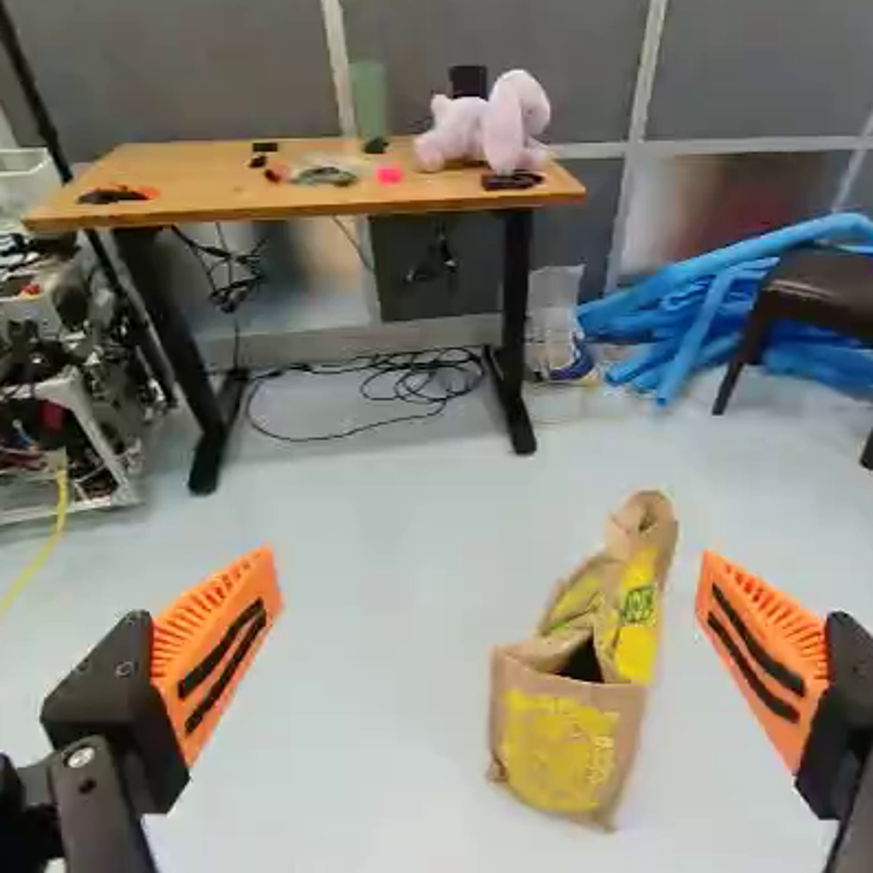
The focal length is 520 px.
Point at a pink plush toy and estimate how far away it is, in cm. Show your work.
Location: (493, 130)
Edges: (434, 120), (546, 120)
Apparent size = 546 − 434 = 112 px
Physical size ≈ 23.2 cm
Distance from the camera = focal length × physical size / apparent size = 520 × 23.2 / 112 = 107.7 cm
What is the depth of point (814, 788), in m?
0.117
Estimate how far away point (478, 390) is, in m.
1.747
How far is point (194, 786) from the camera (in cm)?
87.7
